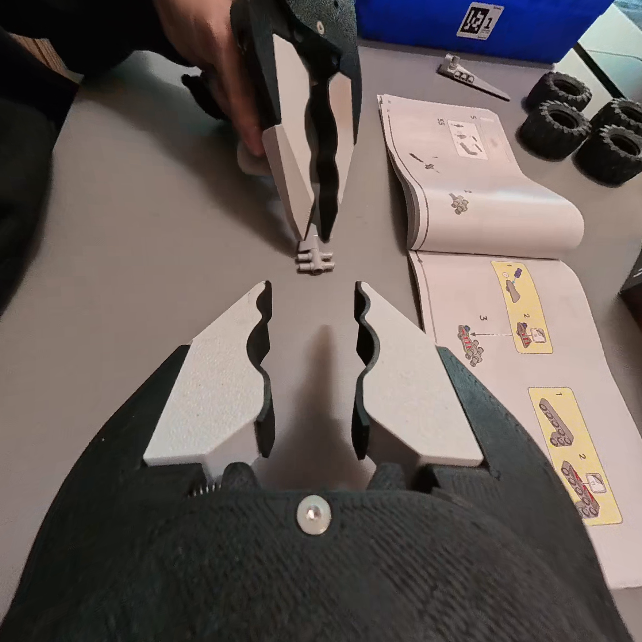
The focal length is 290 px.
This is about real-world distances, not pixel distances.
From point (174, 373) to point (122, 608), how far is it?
49 mm

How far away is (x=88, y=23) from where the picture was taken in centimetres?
19.3

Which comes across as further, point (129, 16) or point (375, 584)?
point (129, 16)

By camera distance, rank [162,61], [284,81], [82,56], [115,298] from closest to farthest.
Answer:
[284,81], [115,298], [82,56], [162,61]

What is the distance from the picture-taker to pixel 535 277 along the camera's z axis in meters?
0.219

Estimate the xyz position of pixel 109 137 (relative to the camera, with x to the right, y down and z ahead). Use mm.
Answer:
(-163, -142, 216)

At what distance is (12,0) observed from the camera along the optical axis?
0.186 meters

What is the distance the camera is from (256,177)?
0.734 feet

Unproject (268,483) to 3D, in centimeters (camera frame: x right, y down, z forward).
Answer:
(-2.7, 7.9, 14.7)

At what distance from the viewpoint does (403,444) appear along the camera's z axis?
0.066 m

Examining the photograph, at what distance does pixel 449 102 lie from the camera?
30.6 cm

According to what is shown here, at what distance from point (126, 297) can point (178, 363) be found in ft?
0.385

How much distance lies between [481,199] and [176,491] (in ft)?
0.796

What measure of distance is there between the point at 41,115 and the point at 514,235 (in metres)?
0.351

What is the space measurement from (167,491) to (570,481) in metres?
0.209

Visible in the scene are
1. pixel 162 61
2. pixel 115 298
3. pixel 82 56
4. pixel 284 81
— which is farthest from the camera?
pixel 162 61

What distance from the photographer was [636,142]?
0.926ft

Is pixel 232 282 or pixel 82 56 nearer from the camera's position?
pixel 232 282

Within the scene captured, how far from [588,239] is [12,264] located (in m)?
0.412

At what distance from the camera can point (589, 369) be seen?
200mm

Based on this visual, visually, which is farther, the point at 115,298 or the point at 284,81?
the point at 115,298

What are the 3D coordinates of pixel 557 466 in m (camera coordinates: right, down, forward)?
(0.132, 0.081, 0.172)

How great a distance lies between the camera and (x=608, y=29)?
448 millimetres
